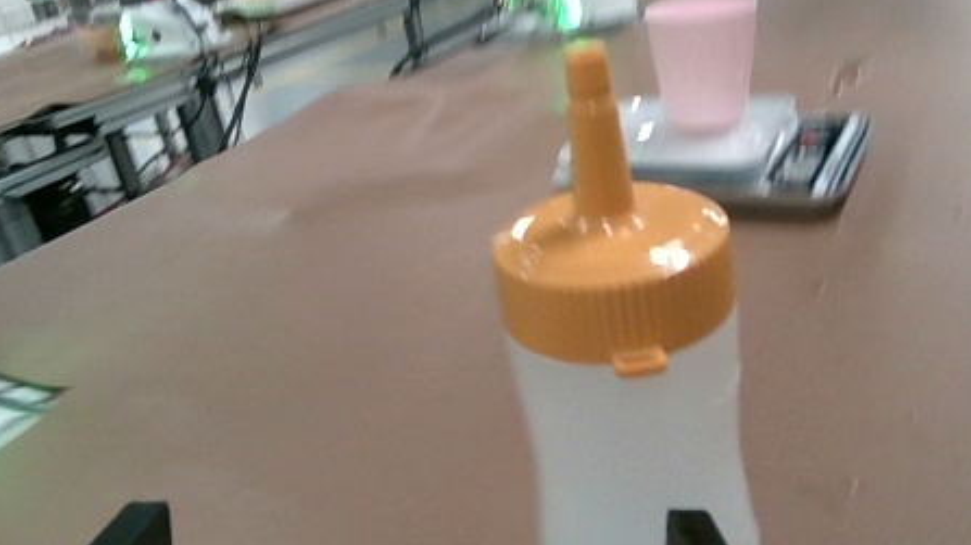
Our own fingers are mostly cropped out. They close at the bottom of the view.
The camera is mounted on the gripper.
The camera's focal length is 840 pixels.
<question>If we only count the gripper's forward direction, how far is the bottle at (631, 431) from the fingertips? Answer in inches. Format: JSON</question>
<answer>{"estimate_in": 0.7}</answer>
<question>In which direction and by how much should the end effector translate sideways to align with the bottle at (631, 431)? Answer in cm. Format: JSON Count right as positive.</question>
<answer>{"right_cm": 4.3}</answer>
